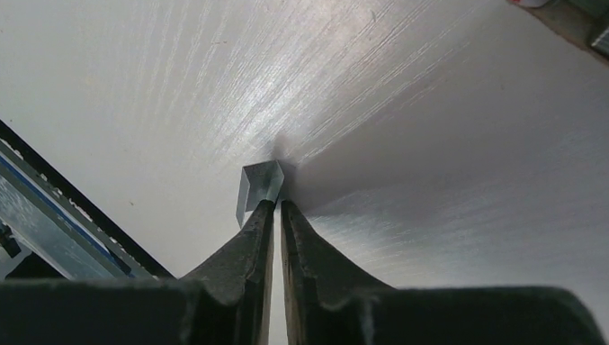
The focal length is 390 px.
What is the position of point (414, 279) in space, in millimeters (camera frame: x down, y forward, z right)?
(38, 139, 38)

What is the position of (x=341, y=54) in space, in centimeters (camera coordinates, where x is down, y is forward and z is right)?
(-2.8, 9.2, 0.9)

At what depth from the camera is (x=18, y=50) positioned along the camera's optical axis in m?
0.188

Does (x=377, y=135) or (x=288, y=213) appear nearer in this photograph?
(x=377, y=135)

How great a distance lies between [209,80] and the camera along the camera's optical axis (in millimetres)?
124

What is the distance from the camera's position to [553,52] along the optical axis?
70 mm

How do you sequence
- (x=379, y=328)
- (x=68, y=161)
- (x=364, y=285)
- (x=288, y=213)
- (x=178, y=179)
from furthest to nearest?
(x=68, y=161) > (x=178, y=179) > (x=288, y=213) > (x=364, y=285) > (x=379, y=328)

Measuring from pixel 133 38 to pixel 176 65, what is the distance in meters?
0.019

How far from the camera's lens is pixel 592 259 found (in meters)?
0.095

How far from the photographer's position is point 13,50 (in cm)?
19.0

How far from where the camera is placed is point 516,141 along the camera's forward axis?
3.33 inches

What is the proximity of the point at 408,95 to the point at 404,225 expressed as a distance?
4.7 centimetres

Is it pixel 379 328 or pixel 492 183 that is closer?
pixel 379 328

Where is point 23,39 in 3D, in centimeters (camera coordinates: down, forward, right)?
(-6.4, 17.5, -13.5)

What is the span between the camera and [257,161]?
0.462 ft

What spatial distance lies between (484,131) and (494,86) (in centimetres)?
1.2

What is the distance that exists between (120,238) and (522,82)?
330mm

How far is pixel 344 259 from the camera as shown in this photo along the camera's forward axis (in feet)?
0.296

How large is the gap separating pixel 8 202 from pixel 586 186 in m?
0.633

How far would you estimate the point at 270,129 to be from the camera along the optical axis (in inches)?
4.91

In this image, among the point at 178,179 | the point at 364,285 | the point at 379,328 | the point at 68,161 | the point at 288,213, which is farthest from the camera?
the point at 68,161

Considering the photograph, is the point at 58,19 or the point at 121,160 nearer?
the point at 58,19

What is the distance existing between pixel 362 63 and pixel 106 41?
0.342 feet
